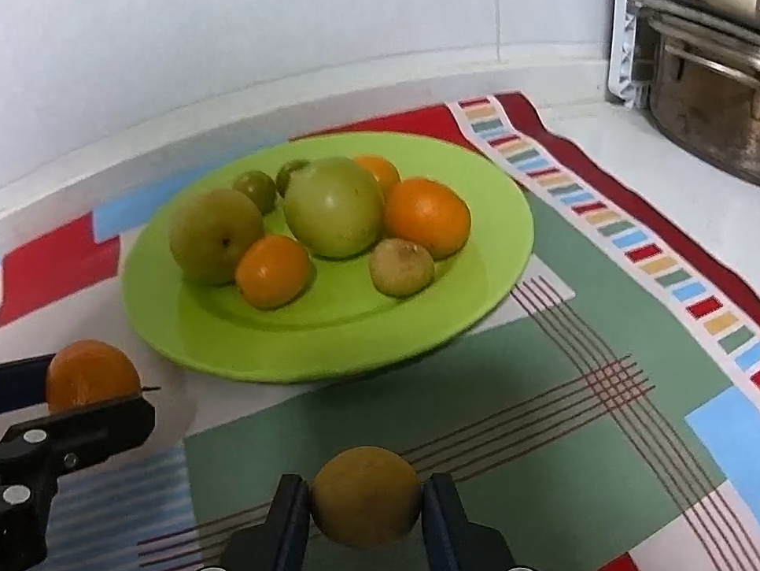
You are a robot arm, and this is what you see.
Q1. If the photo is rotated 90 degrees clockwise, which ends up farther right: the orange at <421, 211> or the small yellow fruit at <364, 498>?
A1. the orange

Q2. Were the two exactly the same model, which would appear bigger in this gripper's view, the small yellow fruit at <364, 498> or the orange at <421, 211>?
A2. the small yellow fruit

